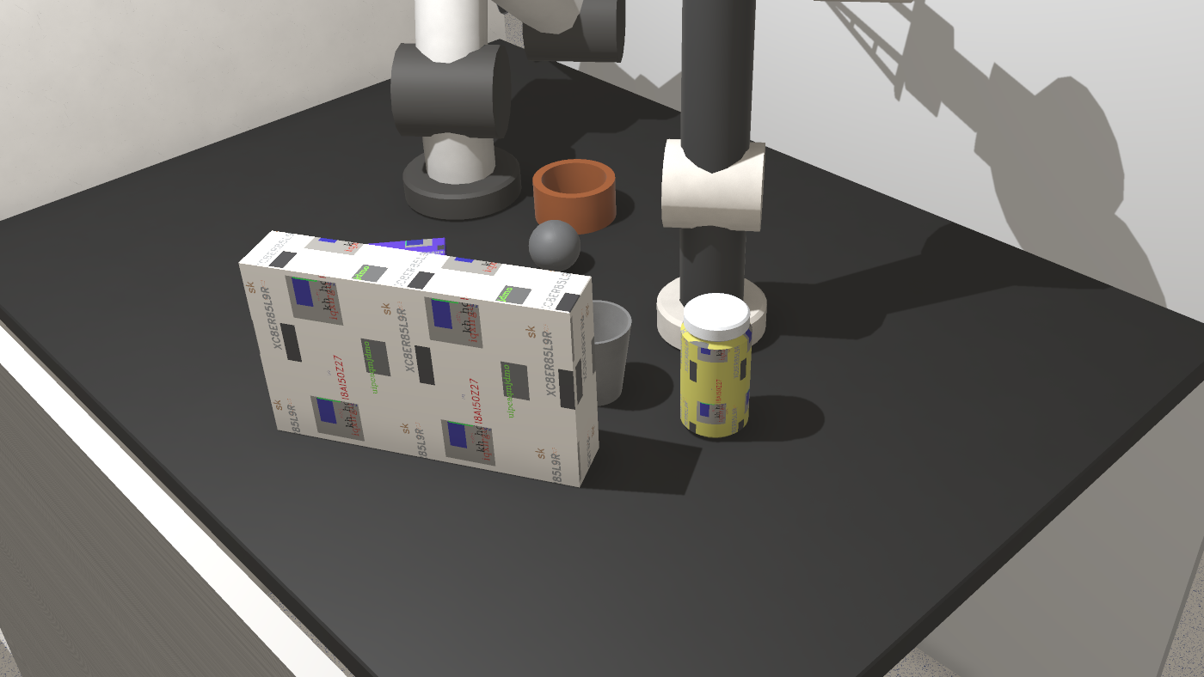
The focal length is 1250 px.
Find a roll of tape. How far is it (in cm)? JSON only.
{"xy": [575, 206], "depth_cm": 141.8}
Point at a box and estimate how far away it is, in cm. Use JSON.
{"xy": [427, 354], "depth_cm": 105.0}
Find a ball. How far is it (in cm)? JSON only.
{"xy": [554, 246], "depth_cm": 133.6}
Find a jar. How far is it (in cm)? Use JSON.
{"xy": [715, 365], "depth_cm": 107.9}
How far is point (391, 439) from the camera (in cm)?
112.3
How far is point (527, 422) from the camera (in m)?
1.059
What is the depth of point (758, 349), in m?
1.244
